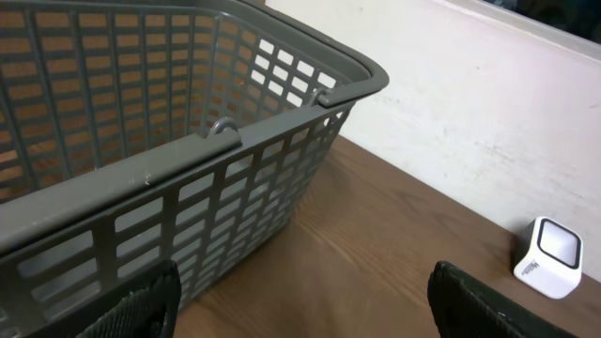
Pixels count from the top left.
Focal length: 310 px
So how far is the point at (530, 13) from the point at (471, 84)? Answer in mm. Approximately 148 mm.
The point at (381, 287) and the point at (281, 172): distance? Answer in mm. Roughly 283 mm in a straight line.
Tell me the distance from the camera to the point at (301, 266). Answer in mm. It's 443 mm away.
